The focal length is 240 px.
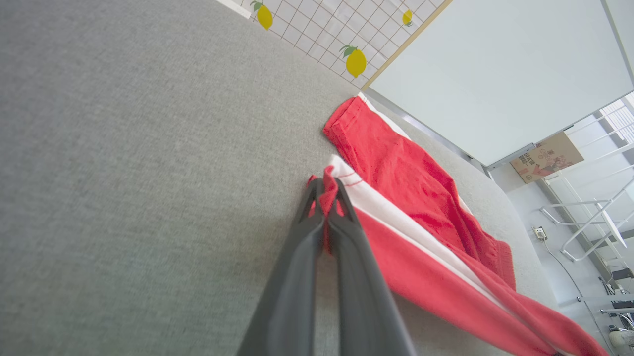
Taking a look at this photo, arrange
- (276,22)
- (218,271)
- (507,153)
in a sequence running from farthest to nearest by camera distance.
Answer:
(507,153) > (276,22) > (218,271)

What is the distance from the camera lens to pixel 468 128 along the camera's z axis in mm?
1327

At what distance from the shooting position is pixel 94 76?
0.15 m

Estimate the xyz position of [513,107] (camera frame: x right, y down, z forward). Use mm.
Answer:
(1013, -313, 1208)

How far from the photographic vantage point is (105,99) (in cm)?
15.2

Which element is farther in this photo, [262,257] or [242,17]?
[242,17]

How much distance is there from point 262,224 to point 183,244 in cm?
5.1

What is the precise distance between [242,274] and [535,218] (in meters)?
2.62

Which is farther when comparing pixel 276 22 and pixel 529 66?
pixel 529 66

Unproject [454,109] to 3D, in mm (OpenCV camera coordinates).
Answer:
(708, -303, 1227)

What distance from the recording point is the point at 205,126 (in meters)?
0.18

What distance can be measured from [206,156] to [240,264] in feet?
0.26

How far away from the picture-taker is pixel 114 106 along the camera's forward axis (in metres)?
0.15

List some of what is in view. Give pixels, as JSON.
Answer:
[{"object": "striped leg", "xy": [392, 218]}]

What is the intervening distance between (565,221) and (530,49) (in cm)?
245.4

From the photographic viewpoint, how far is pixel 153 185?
0.14m

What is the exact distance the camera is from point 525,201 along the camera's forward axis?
203.0cm

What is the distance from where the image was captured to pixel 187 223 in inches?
5.75
